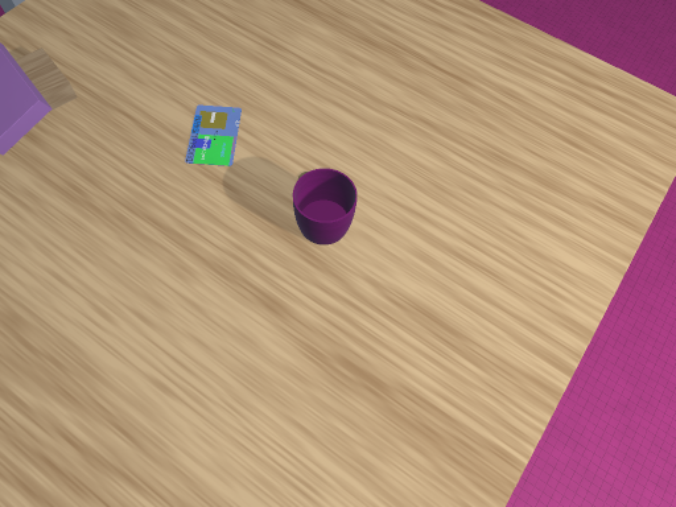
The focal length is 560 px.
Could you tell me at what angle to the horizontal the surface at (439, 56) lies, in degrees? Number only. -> 0
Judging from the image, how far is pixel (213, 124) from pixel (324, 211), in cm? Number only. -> 17.9
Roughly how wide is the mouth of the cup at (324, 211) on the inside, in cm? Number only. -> 6.1
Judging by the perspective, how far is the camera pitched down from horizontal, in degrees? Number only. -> 63
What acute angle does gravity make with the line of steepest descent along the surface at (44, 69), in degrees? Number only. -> 90
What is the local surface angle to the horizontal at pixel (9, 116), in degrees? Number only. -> 22
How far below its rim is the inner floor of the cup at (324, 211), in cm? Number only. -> 5.1
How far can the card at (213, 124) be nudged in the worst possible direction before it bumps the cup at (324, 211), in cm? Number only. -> 10.0
